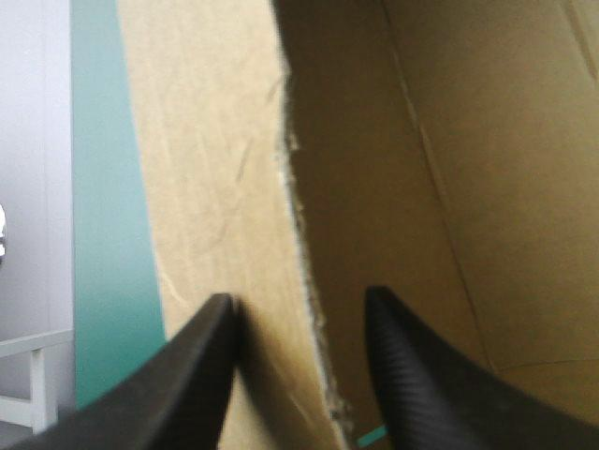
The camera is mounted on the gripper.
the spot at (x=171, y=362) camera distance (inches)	3
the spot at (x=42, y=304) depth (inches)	68
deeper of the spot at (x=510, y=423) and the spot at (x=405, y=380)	spot at (x=405, y=380)
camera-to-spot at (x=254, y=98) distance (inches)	4
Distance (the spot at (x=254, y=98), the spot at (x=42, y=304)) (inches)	75
